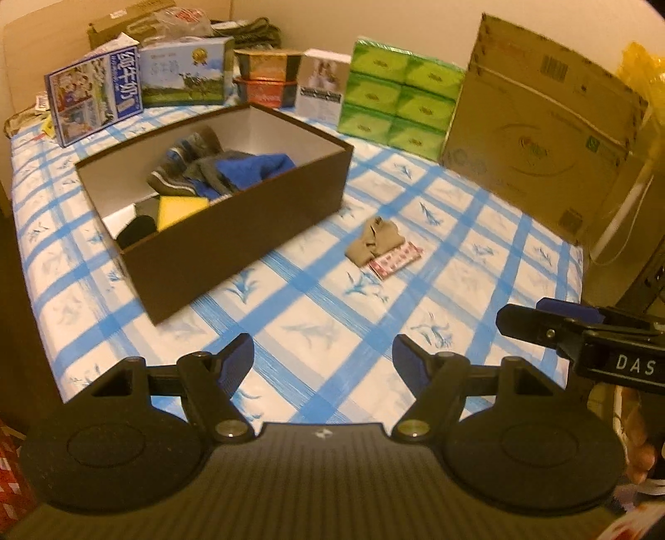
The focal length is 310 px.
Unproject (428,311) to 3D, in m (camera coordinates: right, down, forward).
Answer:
(0.138, 0.062, 0.388)

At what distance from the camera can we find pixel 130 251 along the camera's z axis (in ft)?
0.78

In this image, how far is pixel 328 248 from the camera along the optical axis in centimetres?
44.2

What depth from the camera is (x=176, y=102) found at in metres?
0.77

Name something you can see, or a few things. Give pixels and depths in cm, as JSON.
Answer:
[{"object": "tan sock", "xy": [374, 241], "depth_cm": 44.5}, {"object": "large cardboard box", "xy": [536, 125], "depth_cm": 48.4}, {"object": "dark brown box", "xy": [233, 237], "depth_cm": 34.0}, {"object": "small pink patterned packet", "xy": [397, 260], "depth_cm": 43.0}, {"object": "blue cloth", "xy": [254, 168], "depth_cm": 45.2}, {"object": "yellow sponge", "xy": [179, 208], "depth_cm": 37.7}]

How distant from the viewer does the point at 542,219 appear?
580 millimetres

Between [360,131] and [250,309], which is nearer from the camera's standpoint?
[250,309]

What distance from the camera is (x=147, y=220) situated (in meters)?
0.40

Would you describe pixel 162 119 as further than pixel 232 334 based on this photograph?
Yes

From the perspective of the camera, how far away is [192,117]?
1.457ft

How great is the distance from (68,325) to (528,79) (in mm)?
877

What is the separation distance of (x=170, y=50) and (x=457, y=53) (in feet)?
3.31

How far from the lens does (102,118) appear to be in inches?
24.96

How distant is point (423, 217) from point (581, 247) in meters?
0.46

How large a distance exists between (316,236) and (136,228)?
0.878ft

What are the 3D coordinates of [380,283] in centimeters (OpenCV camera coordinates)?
(7.7, 2.7, 40.9)

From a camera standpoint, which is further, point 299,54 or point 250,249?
point 299,54

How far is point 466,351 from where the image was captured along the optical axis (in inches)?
13.77
